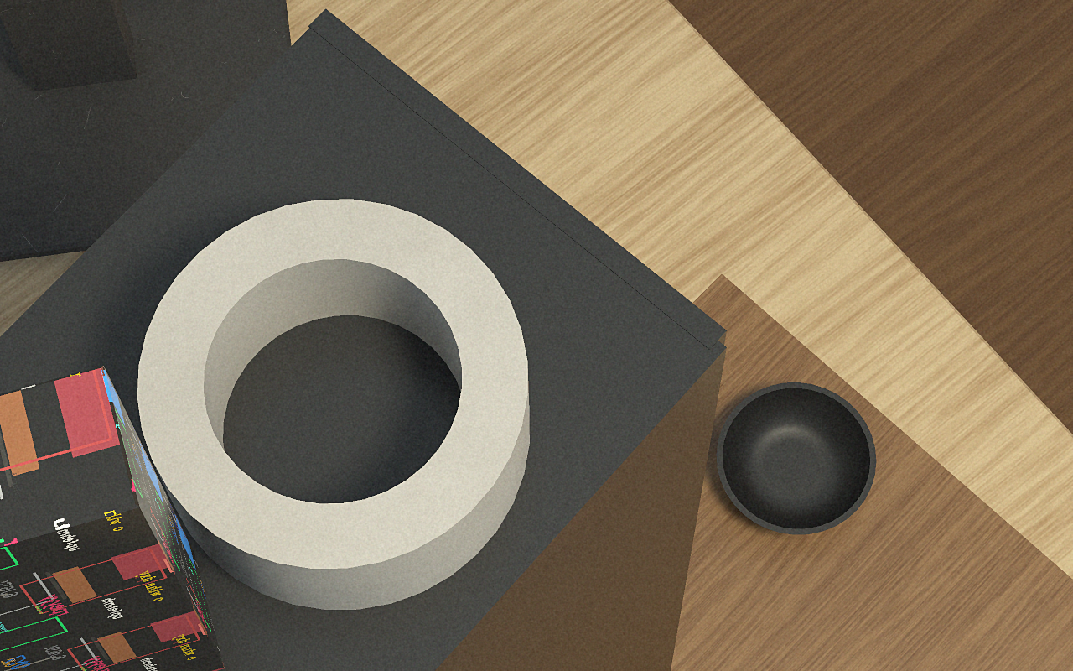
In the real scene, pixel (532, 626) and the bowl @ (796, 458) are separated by 0.47 m, point to point.
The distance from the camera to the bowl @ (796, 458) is 1.34 m.
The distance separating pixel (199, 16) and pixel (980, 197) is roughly 1.12 m.
